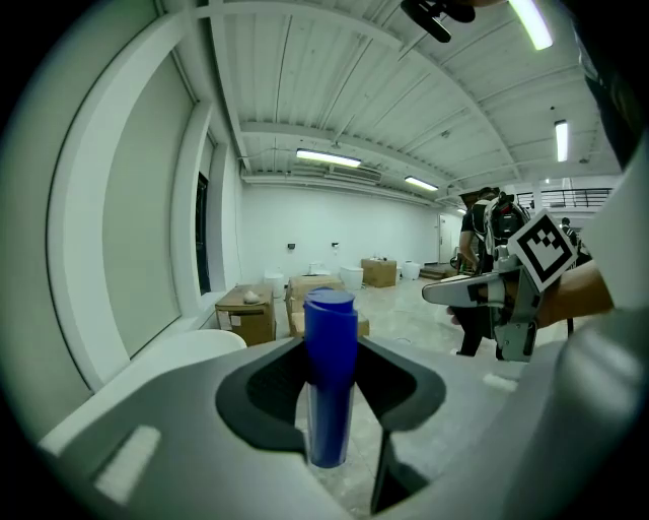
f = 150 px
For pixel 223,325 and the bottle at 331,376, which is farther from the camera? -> pixel 223,325
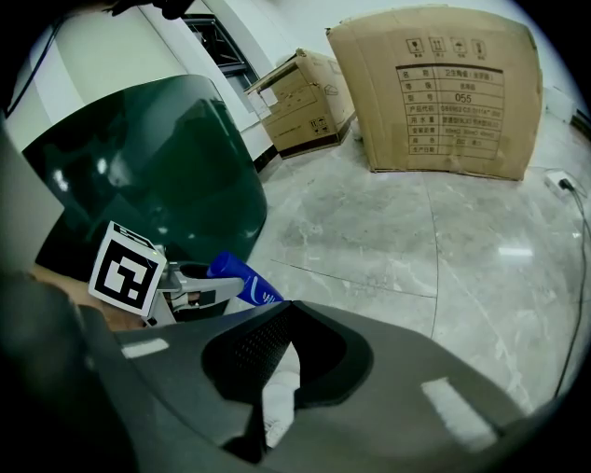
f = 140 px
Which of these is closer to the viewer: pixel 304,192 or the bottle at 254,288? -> the bottle at 254,288
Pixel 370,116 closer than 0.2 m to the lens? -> no
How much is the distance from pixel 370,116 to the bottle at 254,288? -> around 0.50 m
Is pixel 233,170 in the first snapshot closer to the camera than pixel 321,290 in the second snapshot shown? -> no
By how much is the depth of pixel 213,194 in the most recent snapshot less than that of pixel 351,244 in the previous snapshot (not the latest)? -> 3.57 m
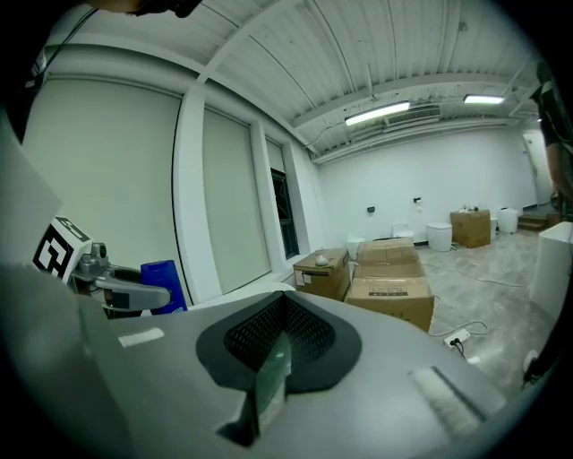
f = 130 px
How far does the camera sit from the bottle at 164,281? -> around 0.13 m
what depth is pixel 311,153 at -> around 3.12 m
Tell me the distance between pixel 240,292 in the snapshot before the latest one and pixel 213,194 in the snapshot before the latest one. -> around 0.28 m
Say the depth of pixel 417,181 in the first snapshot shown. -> around 2.88 m
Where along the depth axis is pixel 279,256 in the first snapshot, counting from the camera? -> around 3.38 m
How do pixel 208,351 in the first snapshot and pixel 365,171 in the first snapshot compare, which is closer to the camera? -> pixel 208,351 in the first snapshot
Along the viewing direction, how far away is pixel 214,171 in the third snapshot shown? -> around 1.25 m
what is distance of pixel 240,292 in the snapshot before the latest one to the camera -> around 0.21 m
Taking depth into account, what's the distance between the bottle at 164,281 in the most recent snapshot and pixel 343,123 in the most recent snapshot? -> around 3.26 m
